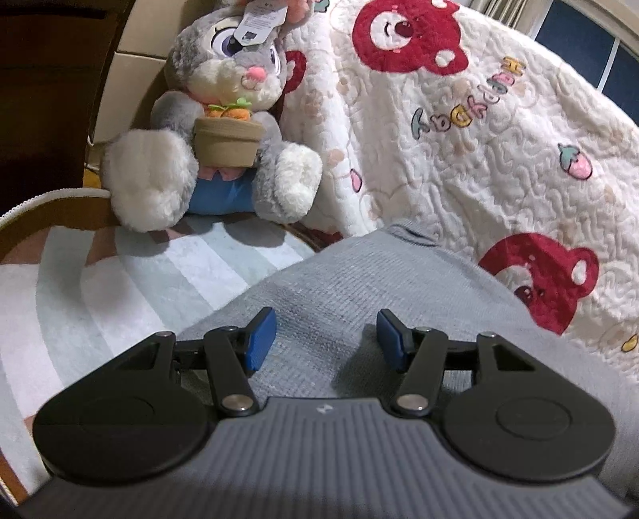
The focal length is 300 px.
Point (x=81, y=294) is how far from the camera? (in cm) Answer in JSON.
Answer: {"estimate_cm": 23.0}
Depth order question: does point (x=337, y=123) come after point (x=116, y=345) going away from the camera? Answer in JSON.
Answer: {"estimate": true}
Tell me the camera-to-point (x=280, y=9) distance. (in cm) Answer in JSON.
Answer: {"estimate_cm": 31.4}
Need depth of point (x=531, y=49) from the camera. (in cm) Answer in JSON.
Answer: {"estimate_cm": 33.7}
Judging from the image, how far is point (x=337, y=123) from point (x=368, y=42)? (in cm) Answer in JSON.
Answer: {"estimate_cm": 17.7}
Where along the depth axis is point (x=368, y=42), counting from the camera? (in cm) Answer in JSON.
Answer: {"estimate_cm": 44.3}
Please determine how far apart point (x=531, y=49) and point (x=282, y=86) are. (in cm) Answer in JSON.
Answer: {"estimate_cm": 45.0}
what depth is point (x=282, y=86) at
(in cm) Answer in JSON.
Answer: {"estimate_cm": 42.7}
